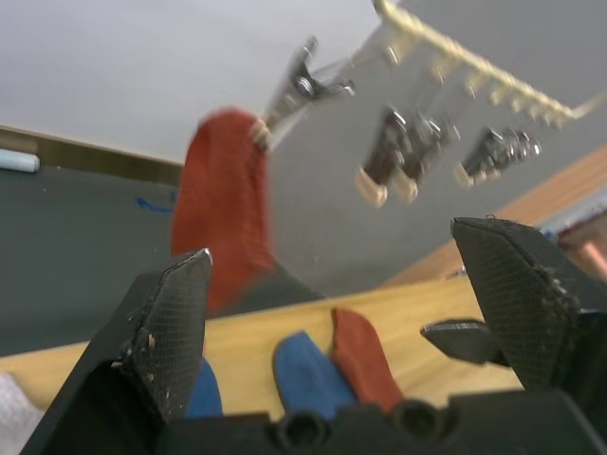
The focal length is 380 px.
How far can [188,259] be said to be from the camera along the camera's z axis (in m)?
0.094

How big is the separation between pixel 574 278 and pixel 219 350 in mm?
279

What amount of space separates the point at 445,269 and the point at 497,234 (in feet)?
2.242

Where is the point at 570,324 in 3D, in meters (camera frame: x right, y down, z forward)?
(0.044, 0.016, 0.063)

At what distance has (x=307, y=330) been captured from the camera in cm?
38.2

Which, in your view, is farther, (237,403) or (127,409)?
(237,403)

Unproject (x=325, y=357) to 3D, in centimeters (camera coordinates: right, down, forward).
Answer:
(2.1, 12.3, 36.4)

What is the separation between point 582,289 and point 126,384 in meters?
0.079

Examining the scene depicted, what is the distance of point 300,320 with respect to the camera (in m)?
0.383

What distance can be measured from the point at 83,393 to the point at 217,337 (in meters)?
0.263

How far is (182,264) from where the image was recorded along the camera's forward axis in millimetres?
89

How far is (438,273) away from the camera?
0.736 meters

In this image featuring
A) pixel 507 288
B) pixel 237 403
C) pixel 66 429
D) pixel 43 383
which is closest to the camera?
pixel 66 429

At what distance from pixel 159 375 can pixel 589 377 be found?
0.244 feet

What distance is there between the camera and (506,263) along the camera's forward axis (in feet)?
0.261

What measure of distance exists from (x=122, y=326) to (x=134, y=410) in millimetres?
14

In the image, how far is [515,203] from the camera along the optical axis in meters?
0.575

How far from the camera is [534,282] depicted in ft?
0.230

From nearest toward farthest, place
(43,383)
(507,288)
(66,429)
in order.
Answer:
(66,429), (507,288), (43,383)

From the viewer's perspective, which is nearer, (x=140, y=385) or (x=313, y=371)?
(x=140, y=385)

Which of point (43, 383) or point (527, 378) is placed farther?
point (43, 383)

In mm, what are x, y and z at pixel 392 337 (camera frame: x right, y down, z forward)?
(107, 133, 465)

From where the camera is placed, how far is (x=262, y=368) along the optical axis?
322 millimetres
